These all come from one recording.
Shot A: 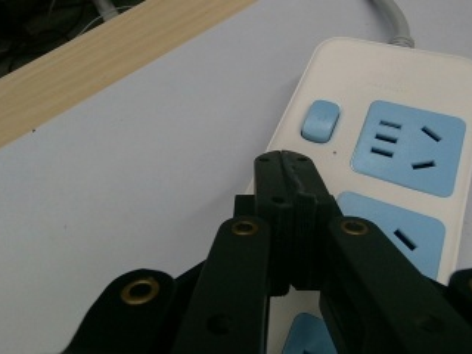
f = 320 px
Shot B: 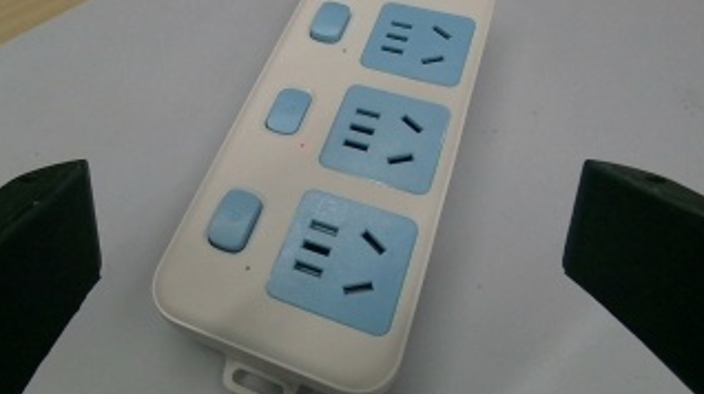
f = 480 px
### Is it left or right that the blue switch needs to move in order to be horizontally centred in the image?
Right

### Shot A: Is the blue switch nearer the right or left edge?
Right

